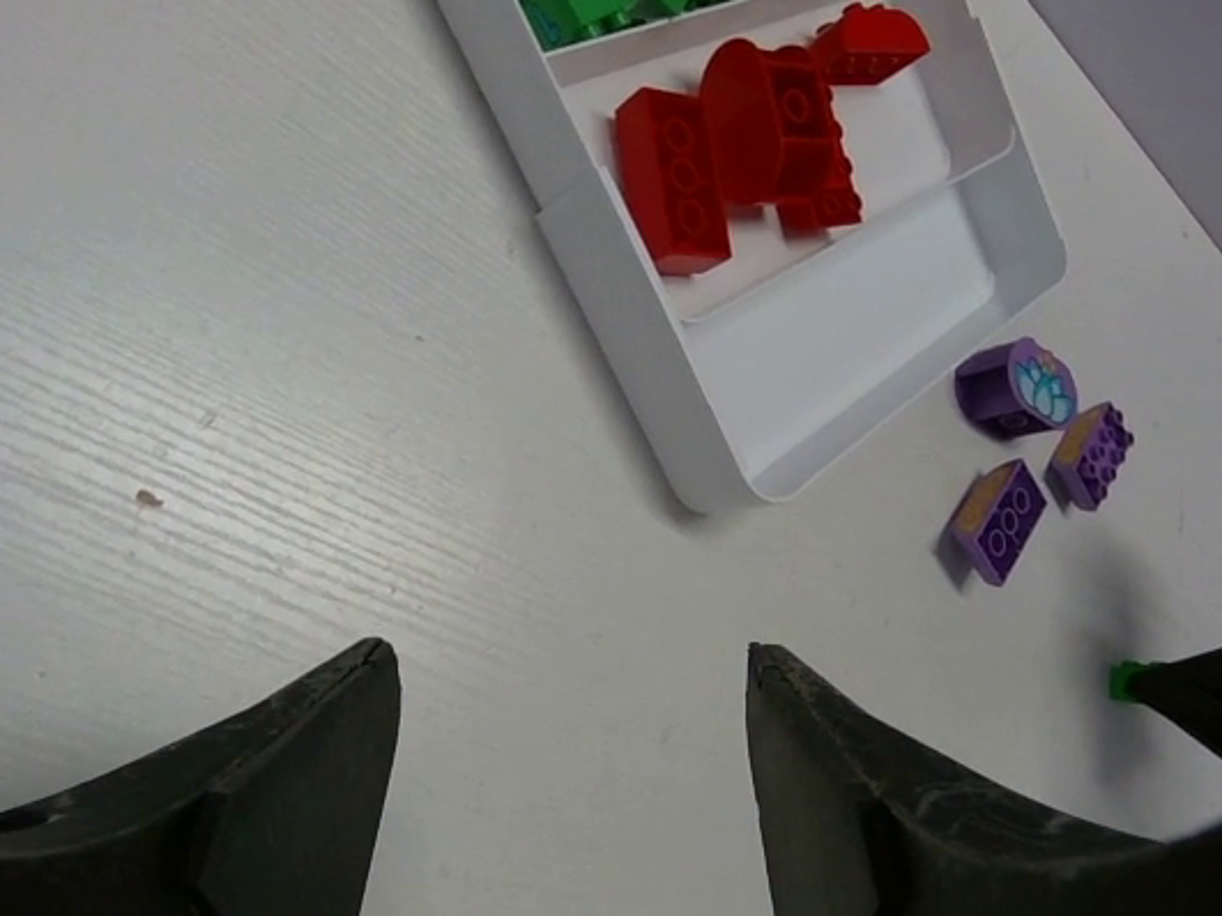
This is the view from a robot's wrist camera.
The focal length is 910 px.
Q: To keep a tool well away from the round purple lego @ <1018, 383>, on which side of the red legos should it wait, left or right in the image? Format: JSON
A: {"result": "left"}
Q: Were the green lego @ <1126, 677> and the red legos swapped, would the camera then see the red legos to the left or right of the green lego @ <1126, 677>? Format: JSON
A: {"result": "right"}
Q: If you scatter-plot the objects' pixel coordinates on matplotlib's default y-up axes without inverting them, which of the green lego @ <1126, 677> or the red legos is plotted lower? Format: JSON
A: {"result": "the red legos"}
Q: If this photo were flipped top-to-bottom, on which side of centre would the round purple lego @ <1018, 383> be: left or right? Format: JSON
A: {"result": "right"}
